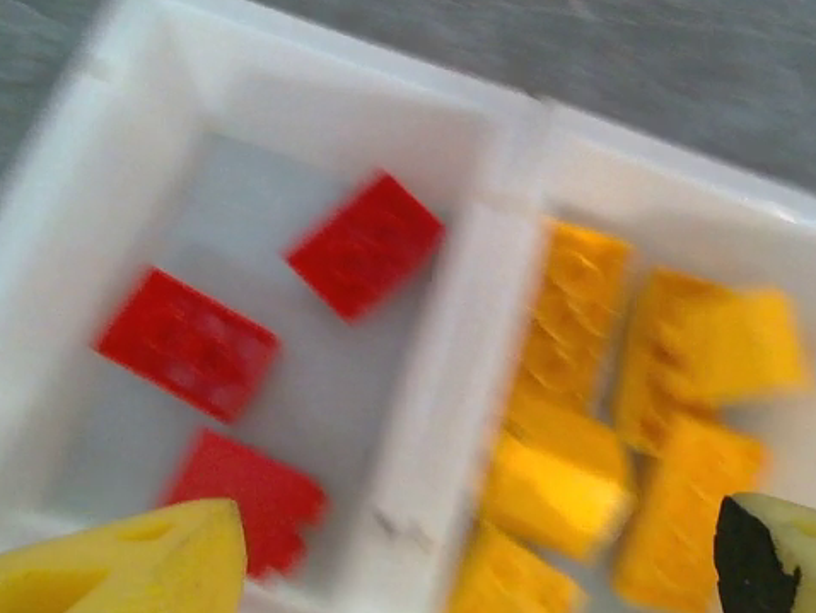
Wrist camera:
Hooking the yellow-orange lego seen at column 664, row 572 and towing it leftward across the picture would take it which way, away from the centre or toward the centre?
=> Toward the centre
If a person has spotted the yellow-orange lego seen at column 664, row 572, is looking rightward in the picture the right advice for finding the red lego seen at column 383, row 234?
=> No
